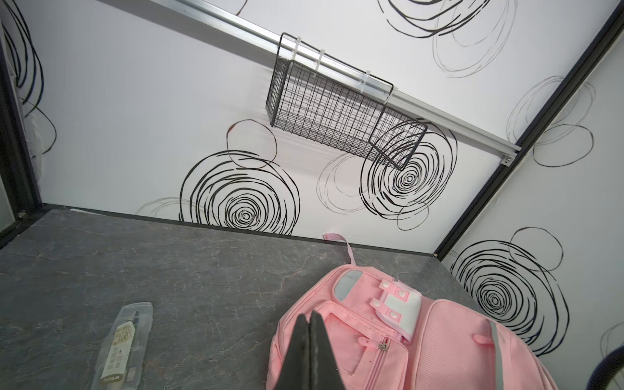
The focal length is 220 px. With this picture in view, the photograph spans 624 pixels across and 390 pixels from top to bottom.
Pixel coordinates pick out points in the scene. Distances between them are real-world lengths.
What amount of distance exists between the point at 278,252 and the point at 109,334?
1.094ft

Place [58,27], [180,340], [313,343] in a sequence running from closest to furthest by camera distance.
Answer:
[313,343]
[180,340]
[58,27]

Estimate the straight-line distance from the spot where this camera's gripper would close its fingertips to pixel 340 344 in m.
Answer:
0.296

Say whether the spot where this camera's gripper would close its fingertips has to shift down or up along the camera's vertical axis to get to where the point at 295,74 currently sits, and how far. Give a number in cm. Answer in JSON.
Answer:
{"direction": "up", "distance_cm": 28.4}

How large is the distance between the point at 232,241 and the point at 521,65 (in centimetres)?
85.8

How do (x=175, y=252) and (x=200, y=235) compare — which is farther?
(x=200, y=235)

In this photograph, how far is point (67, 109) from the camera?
42.2cm

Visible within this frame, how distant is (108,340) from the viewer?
298mm

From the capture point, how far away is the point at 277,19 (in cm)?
41.4

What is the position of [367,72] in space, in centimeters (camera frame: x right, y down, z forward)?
(12.1, -24.8, 45.9)

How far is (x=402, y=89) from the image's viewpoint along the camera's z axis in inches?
20.89

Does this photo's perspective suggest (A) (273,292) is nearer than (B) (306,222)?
Yes

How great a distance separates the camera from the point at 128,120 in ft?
1.487

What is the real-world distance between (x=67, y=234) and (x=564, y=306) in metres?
1.145

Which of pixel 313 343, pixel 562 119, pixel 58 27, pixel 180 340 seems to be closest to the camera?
pixel 313 343

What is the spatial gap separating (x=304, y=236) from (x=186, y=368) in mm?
432

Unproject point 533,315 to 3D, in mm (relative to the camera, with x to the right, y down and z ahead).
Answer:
(629, 307, 609)

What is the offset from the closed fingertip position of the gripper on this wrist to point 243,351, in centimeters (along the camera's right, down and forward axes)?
(-10.7, 18.3, 25.9)

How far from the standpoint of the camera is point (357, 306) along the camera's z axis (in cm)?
39.8

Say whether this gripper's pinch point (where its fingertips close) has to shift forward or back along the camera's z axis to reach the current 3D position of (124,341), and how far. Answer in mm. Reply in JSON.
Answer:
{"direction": "forward", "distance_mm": 203}

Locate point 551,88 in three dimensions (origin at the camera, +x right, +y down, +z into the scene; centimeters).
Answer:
(69.4, -29.5, 62.2)

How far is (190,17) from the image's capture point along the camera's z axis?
394 mm

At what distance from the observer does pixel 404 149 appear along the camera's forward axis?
0.627m

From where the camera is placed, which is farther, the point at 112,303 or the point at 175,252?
the point at 175,252

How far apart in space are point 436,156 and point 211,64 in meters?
0.641

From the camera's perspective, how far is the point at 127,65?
41.1 cm

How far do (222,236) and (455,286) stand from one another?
2.448 ft
